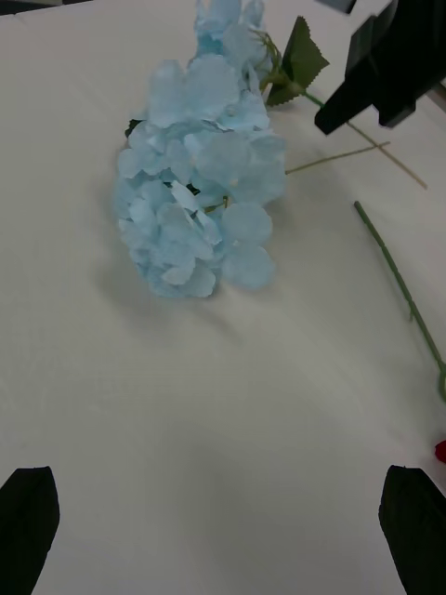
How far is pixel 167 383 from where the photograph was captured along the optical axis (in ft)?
0.896

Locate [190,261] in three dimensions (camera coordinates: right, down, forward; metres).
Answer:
(-0.022, -0.027, 0.271)

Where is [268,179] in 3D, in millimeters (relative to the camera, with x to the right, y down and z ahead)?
(33, -82, 254)

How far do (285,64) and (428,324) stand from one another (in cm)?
31.5

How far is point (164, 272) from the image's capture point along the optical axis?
0.924ft

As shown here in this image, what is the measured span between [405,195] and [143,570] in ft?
1.513

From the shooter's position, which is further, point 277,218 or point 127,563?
point 277,218

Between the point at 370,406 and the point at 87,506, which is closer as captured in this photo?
the point at 87,506

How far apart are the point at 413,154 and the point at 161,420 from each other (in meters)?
0.471

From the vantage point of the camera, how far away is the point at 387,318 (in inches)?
14.18

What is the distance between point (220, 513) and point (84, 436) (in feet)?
0.352

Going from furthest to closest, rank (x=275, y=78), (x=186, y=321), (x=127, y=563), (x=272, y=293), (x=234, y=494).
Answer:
(x=275, y=78), (x=272, y=293), (x=186, y=321), (x=234, y=494), (x=127, y=563)

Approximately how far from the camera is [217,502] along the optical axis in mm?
251

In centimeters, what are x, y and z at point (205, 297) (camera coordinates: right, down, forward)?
(-1.3, -0.1, 31.0)

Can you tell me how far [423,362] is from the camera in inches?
13.85

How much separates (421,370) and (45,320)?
33.5 centimetres

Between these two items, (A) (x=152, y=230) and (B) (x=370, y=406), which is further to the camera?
(B) (x=370, y=406)

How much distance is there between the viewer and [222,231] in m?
0.265

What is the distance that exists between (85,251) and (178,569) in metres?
0.236

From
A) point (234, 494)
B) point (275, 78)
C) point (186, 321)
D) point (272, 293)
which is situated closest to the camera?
point (234, 494)

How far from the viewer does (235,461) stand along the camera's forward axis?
0.265 m

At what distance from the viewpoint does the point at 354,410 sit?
1.015 ft

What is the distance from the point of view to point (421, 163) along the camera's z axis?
48.5cm
